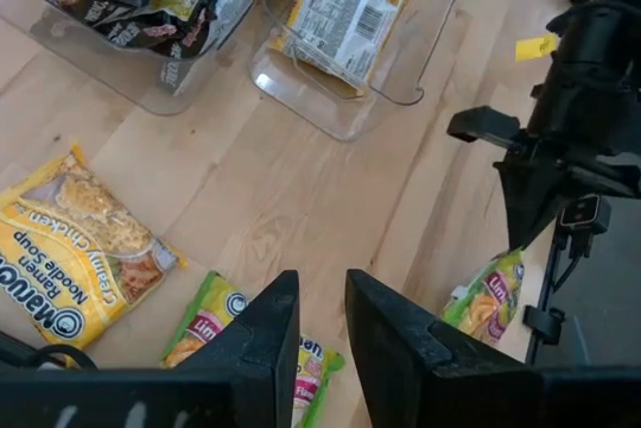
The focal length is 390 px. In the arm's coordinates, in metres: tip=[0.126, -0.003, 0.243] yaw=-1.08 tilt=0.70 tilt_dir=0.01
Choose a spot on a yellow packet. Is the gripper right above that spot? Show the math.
Yellow packet: pixel (58, 244)
Spot straight below the gripper: (206, 308)
Error right in the image: about -0.113 m
Error up in the image: about 0.046 m
Image right, in the arm's axes = (cos(yaw), sin(yaw)) = (cos(-1.08), sin(-1.08)) = (0.471, -0.882)
Image up, in the arm's axes = (-sin(yaw), cos(yaw)) = (0.882, 0.471)
Move = error right * image right + error up * image up = -0.113 * (0.471, -0.882) + 0.046 * (0.882, 0.471) = (-0.013, 0.121) m
Target = tip + move = (0.126, -0.003) + (-0.013, 0.121) = (0.113, 0.118) m
Length of the move = sqrt((-0.013)^2 + 0.121^2) = 0.122 m
Lined up (within 0.02 m)? 0.122 >= 0.02, so no
